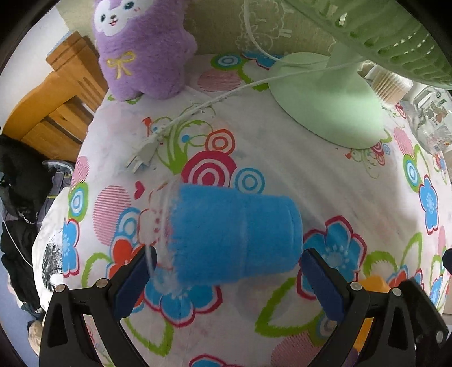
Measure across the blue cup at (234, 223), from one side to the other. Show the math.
Actual size: about 5.3 cm
Edge pixels: (234, 282), (235, 189)
Size in the image = sqrt((235 - 234)^2 + (282 - 189)^2) = 93 px
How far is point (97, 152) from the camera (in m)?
0.18
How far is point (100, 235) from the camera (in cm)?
14.9
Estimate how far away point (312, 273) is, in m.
0.09
